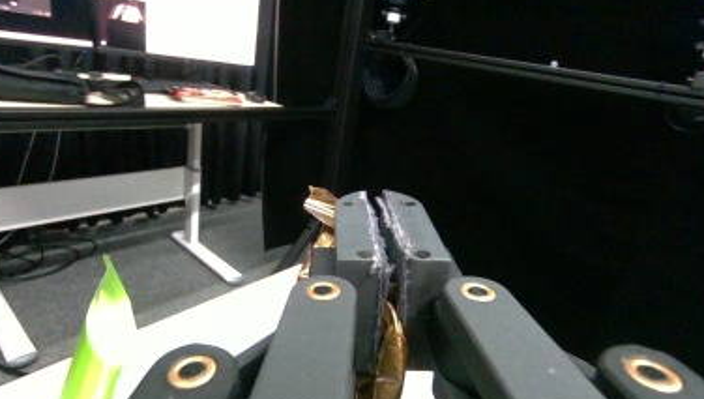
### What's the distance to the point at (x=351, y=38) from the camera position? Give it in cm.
143.8cm or so.

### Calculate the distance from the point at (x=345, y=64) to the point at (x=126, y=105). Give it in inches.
Around 29.7in, point to point.

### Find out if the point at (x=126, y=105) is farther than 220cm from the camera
No.

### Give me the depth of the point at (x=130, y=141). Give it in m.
1.720m from the camera.

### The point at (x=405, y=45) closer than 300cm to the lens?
Yes.

